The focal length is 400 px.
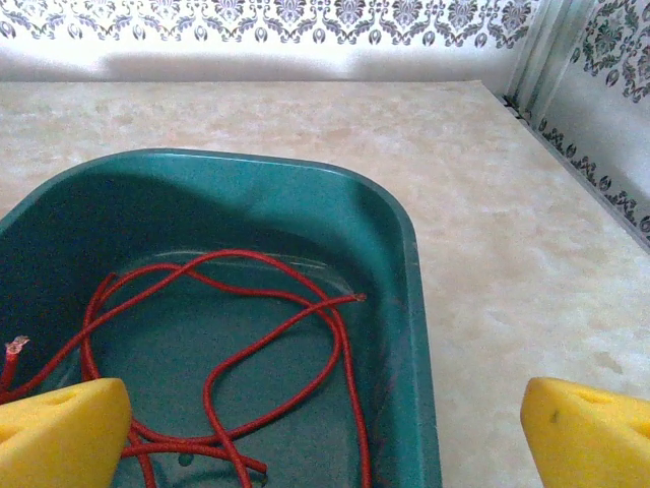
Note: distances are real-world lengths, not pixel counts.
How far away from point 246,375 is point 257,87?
321 millimetres

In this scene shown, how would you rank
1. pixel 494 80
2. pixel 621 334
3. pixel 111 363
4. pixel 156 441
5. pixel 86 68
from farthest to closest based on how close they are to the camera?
pixel 494 80 > pixel 86 68 > pixel 621 334 > pixel 111 363 > pixel 156 441

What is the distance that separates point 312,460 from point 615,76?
427mm

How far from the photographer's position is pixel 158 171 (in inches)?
7.67

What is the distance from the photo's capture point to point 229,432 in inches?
6.39

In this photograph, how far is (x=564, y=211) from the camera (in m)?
0.291

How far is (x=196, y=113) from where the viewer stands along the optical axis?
364 mm

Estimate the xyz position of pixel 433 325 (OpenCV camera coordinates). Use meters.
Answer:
(0.057, 0.041, 0.212)

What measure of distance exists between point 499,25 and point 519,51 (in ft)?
0.138

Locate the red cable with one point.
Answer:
[194, 445]

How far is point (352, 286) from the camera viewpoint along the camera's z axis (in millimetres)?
216

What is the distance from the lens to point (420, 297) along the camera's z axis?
145mm

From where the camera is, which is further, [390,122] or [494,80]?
[494,80]

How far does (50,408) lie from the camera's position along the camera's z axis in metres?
0.074

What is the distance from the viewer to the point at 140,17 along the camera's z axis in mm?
382

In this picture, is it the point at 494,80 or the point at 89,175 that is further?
the point at 494,80

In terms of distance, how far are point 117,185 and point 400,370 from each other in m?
0.158

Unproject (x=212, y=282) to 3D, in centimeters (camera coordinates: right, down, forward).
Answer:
(-6.0, 1.8, 21.2)
